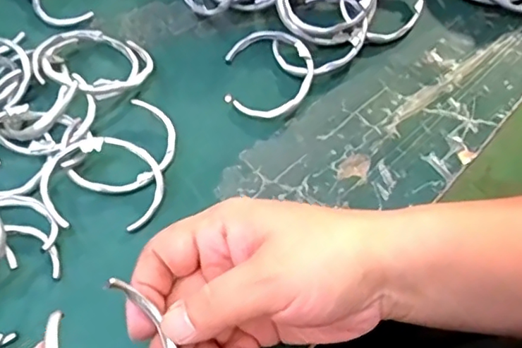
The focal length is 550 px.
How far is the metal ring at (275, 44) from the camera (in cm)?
35.4
